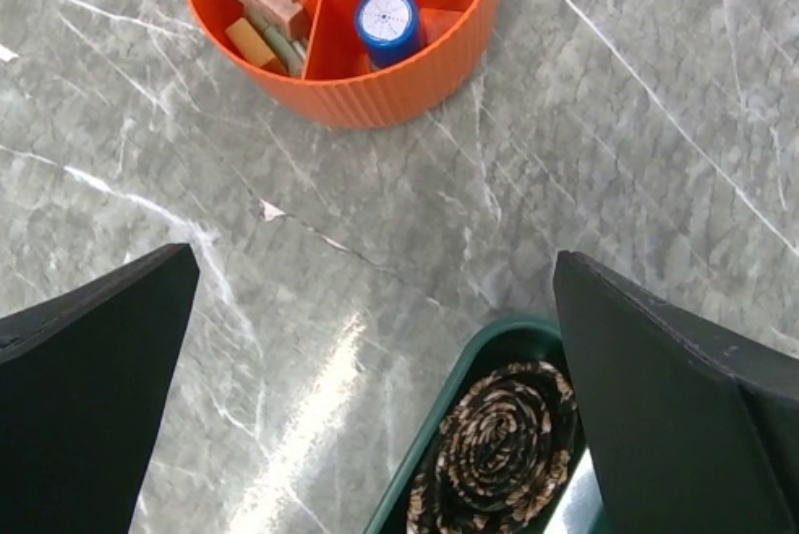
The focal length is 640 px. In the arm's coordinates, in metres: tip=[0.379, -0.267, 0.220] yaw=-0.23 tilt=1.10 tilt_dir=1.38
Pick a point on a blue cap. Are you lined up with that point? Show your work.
Blue cap: at (388, 21)
Where the gripper would land if it went straight down: (416, 299)
Error right in the picture ≈ -0.009 m
Error up in the picture ≈ 0.112 m
Picture right, in the arm's axes = (cos(yaw), sin(yaw)) = (cos(-0.23), sin(-0.23)) = (0.974, -0.228)
Picture up, in the arm's axes = (-sin(yaw), cos(yaw)) = (0.228, 0.974)
Move = error right × picture right + error up × picture up = -0.009 × (0.974, -0.228) + 0.112 × (0.228, 0.974) = (0.017, 0.111) m
Goal = tip + move = (0.379, -0.267) + (0.017, 0.111) = (0.396, -0.156) m
Distance to move = √(0.017² + 0.111²) = 0.112 m
Lined up (within 0.02 m)? 0.112 ≥ 0.02, so no
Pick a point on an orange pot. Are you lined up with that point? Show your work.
Orange pot: at (370, 78)
Where the gripper would land if it went straight down: (416, 299)
Error right in the picture ≈ -0.015 m
Error up in the picture ≈ 0.087 m
Picture right, in the arm's axes = (cos(yaw), sin(yaw)) = (cos(-0.23), sin(-0.23)) = (0.974, -0.228)
Picture up, in the arm's axes = (-sin(yaw), cos(yaw)) = (0.228, 0.974)
Move = error right × picture right + error up × picture up = -0.015 × (0.974, -0.228) + 0.087 × (0.228, 0.974) = (0.005, 0.088) m
Goal = tip + move = (0.379, -0.267) + (0.005, 0.088) = (0.384, -0.179) m
Distance to move = √(0.005² + 0.088²) = 0.088 m
Lined up (within 0.02 m)? 0.088 ≥ 0.02, so no
